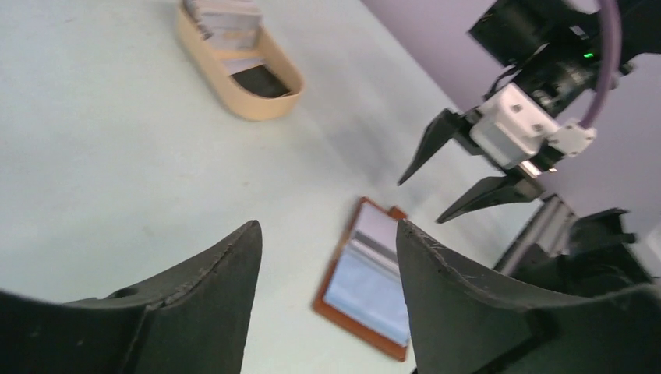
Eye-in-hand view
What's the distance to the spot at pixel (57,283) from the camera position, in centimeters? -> approx. 23.4 cm
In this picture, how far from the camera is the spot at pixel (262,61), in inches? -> approx. 17.8 in
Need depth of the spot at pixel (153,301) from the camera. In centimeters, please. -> approx. 6.5 cm
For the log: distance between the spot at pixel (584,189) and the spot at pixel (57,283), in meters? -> approx. 0.813 m
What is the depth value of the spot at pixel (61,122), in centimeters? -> approx. 29.7 cm
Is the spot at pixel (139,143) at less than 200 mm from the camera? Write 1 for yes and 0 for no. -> 0
